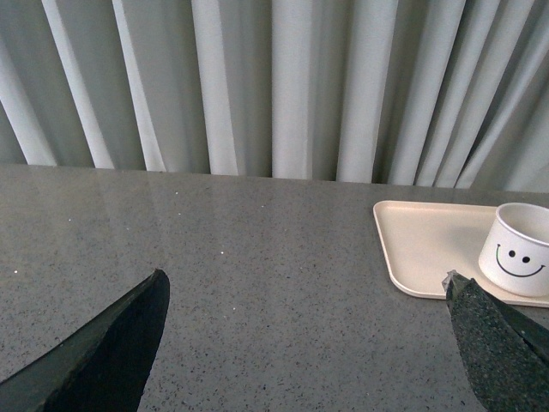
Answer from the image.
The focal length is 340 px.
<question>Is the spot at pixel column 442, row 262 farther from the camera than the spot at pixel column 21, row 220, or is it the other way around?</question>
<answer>The spot at pixel column 21, row 220</answer>
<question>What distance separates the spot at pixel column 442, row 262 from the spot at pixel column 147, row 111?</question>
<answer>Approximately 21.8 inches</answer>
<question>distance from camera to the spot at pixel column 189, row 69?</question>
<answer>Approximately 24.7 inches</answer>
